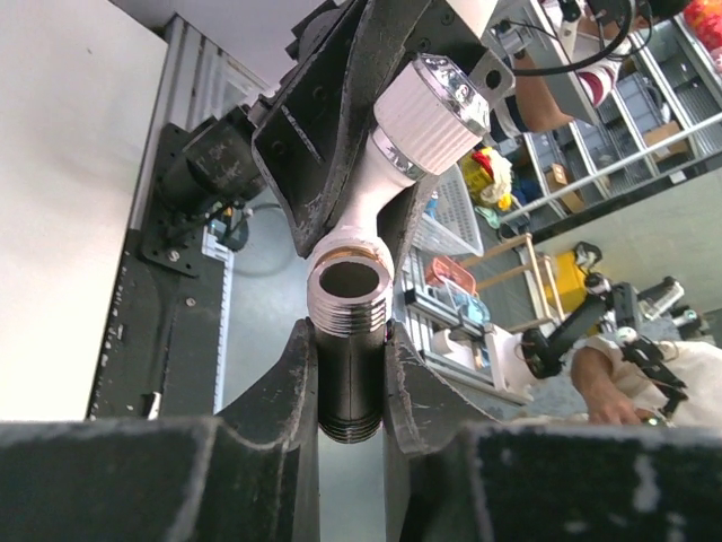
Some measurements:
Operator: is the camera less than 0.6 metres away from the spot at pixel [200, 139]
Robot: yes
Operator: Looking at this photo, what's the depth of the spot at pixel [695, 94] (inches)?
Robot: approximately 144.9 inches
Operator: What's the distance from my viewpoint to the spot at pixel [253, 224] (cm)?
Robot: approximately 65.8 centimetres
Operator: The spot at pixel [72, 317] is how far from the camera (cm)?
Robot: approximately 43.0 centimetres
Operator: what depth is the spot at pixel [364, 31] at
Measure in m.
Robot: approximately 0.184 metres
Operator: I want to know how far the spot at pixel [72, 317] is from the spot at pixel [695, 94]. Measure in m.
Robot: approximately 4.522 metres
